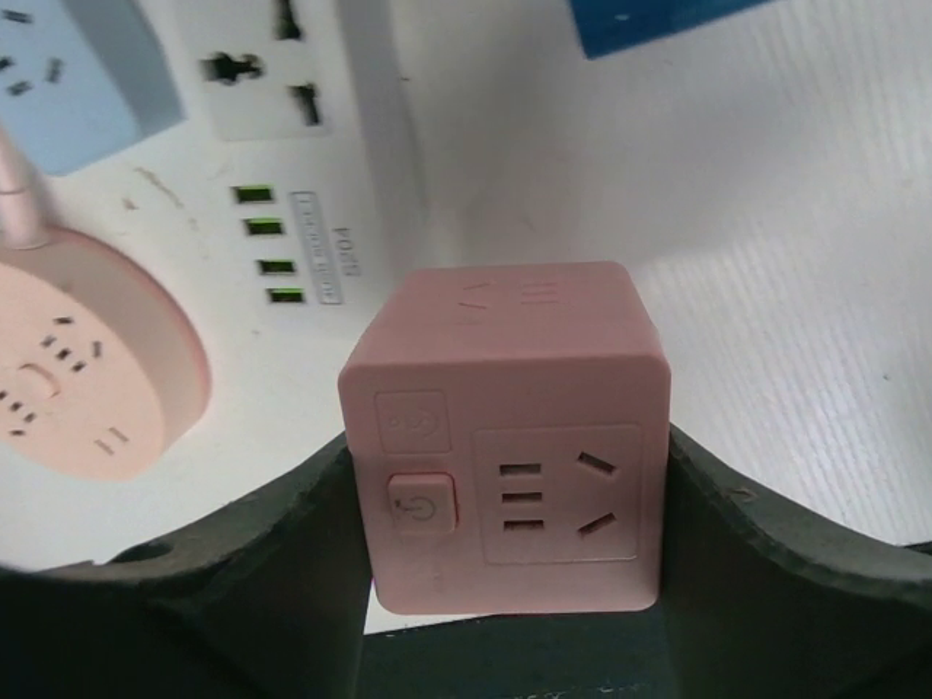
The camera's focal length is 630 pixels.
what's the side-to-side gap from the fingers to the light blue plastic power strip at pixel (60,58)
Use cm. The arm's lateral step to align the jaws with the light blue plastic power strip at pixel (60,58) is 12.1 centimeters left.
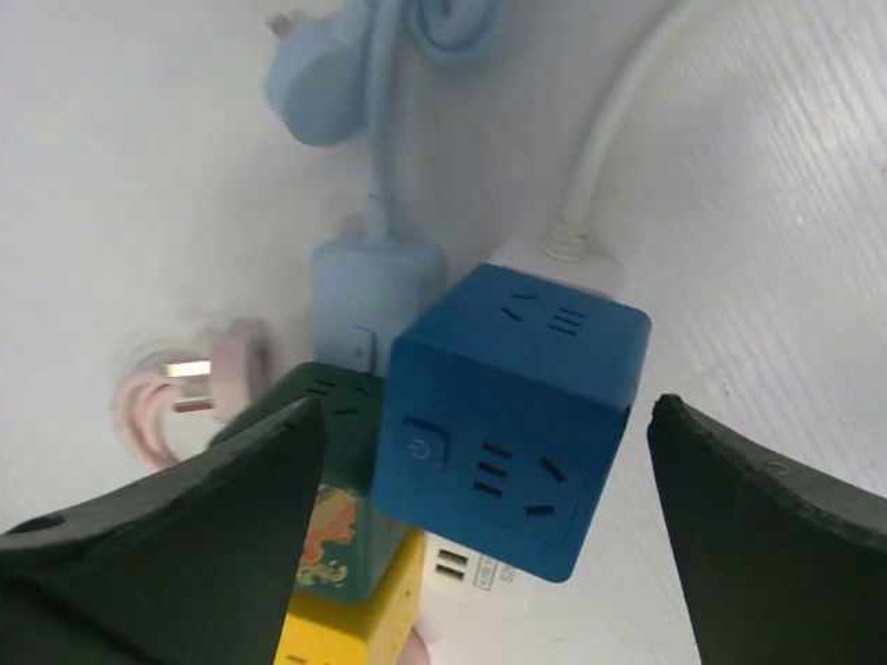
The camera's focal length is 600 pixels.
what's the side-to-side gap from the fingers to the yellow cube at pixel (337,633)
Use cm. The arm's lateral step to align the jaws with the yellow cube at pixel (337,633) is 4.9 centimeters left.
